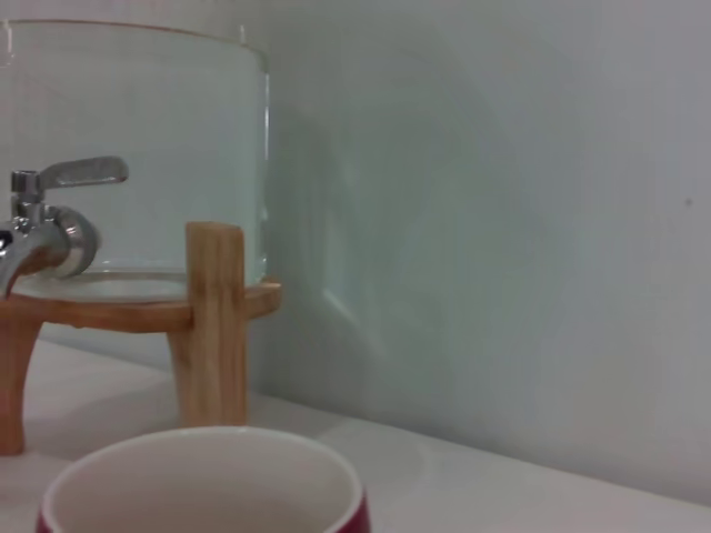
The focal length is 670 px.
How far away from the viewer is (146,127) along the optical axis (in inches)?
12.60

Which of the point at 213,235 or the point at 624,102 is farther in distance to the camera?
the point at 624,102

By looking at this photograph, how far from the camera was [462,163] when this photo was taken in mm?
421

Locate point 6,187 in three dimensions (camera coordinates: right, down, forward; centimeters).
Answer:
(-17.1, -4.0, 32.5)

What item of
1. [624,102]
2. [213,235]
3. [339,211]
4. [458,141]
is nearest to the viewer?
[213,235]

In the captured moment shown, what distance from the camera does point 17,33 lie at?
0.315m

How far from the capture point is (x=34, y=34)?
31.2 centimetres

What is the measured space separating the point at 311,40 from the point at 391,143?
0.307ft

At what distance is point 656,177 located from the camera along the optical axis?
36.8 centimetres

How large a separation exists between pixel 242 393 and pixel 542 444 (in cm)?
19.9

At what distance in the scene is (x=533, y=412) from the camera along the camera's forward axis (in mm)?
420

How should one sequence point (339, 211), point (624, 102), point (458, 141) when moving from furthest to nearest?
point (339, 211) > point (458, 141) > point (624, 102)

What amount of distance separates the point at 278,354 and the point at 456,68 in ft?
0.808

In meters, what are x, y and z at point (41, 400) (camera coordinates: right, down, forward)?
(-0.234, 0.095, 0.494)

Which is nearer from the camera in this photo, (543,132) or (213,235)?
(213,235)

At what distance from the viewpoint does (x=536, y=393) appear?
16.42 inches

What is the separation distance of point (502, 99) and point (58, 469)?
1.091 ft

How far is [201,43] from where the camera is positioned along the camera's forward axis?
329mm

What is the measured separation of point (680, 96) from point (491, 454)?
0.771 ft

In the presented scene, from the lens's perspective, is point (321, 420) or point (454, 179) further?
point (321, 420)

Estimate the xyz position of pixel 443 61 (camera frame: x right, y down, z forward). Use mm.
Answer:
(50, -129, 418)

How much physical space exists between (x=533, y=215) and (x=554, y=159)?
3.5cm

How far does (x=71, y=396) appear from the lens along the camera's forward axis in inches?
19.78
